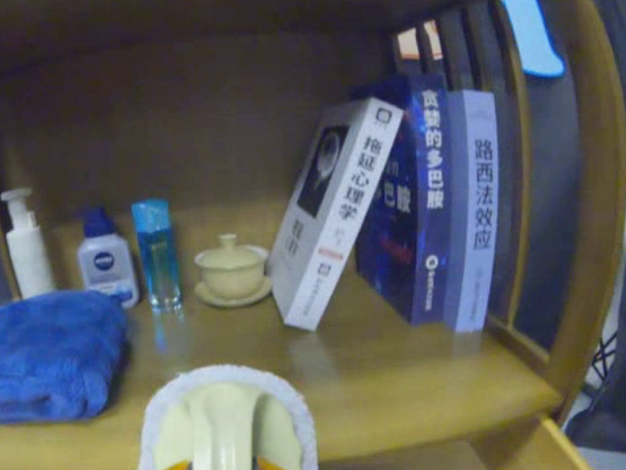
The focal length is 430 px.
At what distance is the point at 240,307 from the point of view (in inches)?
18.21

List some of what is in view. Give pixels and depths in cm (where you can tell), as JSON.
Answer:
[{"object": "leaning books", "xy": [399, 206], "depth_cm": 42.2}, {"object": "folded blue towel", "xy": [19, 357], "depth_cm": 24.0}, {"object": "cream-coloured brush", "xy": [226, 443]}, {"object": "countertop", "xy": [412, 377], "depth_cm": 32.3}, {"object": "small lidded cup", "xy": [231, 269], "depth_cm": 43.3}, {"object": "bottles", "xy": [104, 252], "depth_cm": 43.5}]

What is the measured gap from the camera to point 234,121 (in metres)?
0.510

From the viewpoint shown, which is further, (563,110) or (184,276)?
(563,110)

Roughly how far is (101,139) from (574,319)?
532 millimetres

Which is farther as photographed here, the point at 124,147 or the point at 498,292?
the point at 124,147

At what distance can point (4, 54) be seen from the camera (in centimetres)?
34.4

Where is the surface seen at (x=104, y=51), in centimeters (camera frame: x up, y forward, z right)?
(27.6, 44.8, -23.9)

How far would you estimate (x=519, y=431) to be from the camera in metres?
0.300

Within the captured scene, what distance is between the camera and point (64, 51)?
40.8cm

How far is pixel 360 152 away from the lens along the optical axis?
1.243ft

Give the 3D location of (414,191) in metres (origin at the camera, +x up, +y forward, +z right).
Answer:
(0.048, 0.388, 0.093)

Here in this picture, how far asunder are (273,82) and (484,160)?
0.938ft

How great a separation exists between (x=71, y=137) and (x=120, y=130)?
63mm

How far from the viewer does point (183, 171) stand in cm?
50.8

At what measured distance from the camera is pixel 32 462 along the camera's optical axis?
0.200 metres

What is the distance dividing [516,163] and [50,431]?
443mm

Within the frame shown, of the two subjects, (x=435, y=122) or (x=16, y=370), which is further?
(x=435, y=122)
